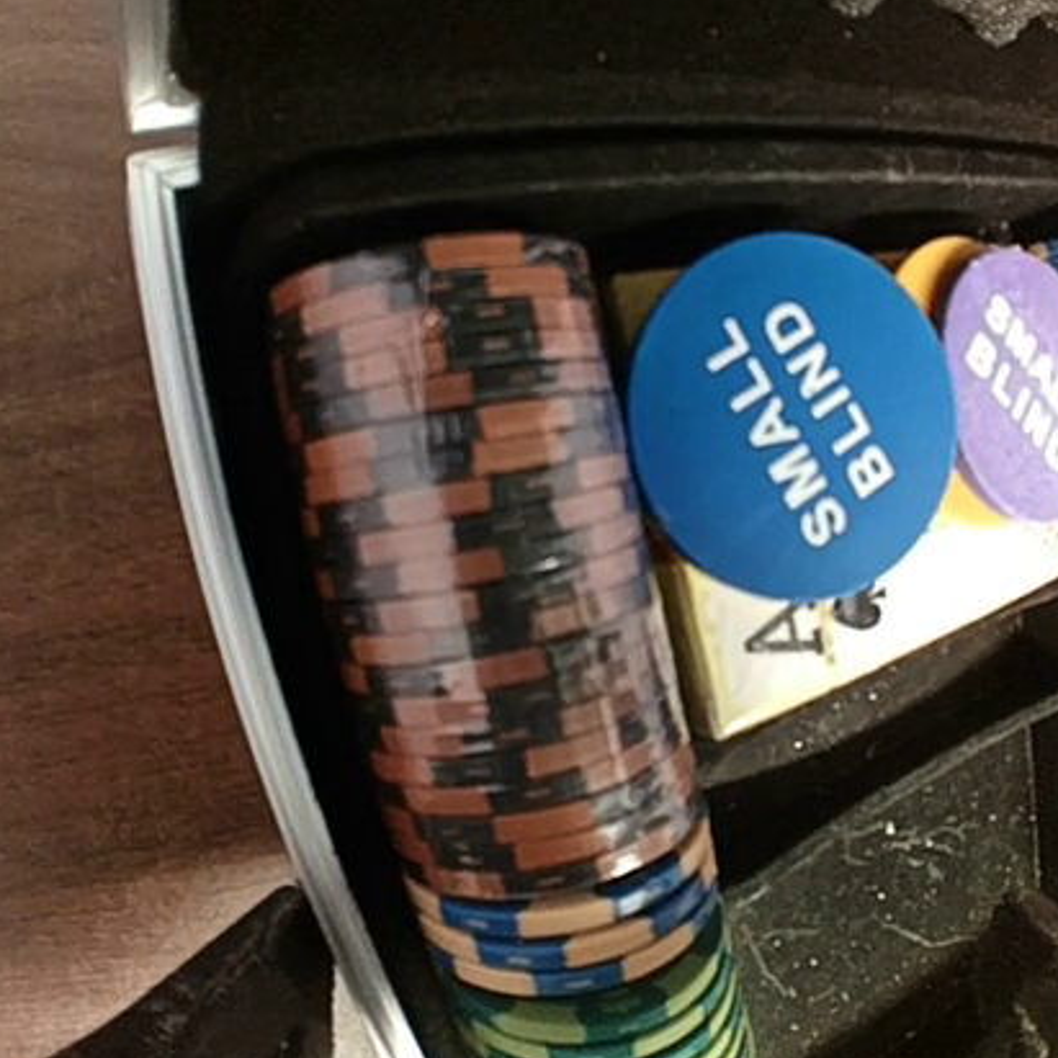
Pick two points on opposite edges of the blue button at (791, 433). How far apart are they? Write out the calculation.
Actual span ≈ 4.5 cm
Edge pixels: (791, 235), (791, 598)
Span in the image = 598 - 235 = 363 px
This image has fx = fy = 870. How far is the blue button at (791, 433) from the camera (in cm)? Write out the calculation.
Depth = focal length * actual span / span in the image = 870 * 4.5 / 363 = 10.8 cm
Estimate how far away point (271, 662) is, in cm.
8.6
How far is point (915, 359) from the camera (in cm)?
11.0
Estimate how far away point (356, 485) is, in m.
0.079
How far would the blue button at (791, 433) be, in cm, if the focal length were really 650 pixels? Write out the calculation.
Depth = focal length * actual span / span in the image = 650 * 4.5 / 363 = 8.1 cm
